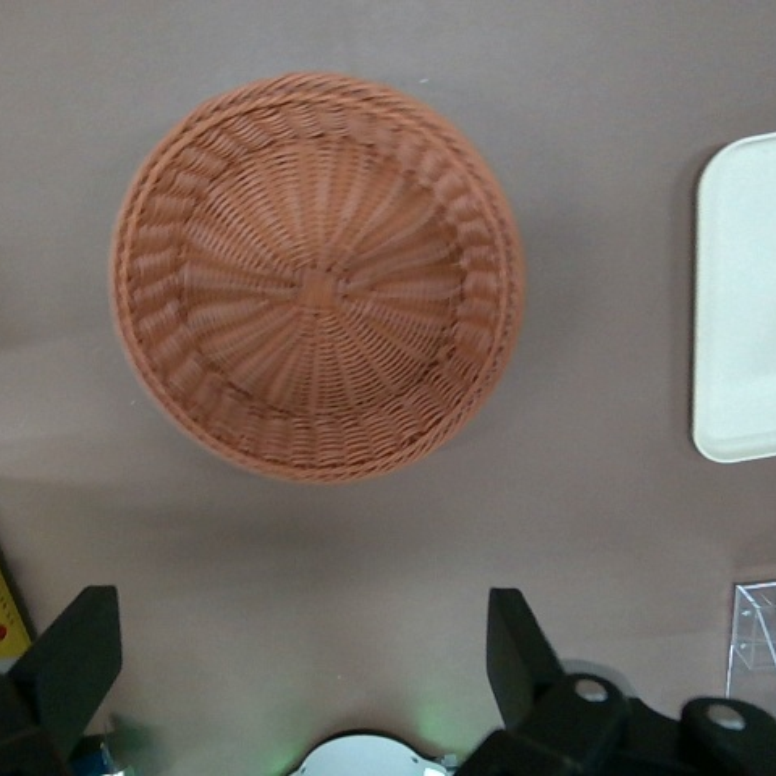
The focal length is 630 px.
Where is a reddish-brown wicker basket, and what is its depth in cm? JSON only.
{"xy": [316, 275], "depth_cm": 48.1}
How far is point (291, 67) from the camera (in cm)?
43.7
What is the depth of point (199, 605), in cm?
62.0
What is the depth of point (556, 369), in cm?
52.1
